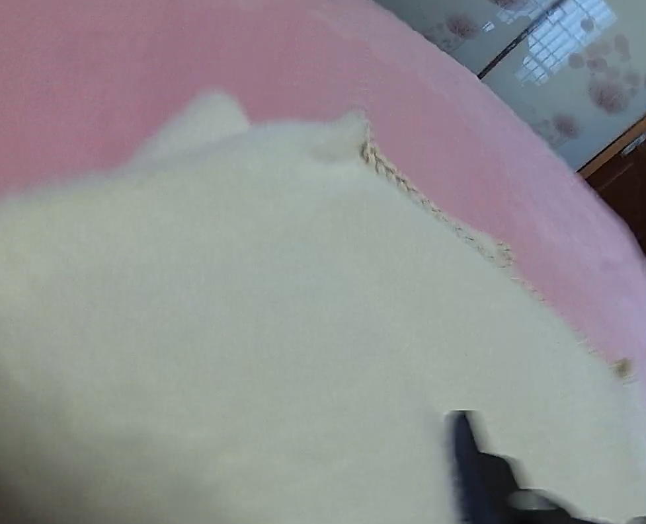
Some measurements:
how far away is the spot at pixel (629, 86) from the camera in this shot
144.9 cm
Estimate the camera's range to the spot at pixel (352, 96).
32.1 cm
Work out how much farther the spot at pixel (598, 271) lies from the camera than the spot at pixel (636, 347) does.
11.1 cm
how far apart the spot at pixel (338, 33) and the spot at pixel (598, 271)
48.9 cm
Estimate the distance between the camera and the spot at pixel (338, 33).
47.6 cm
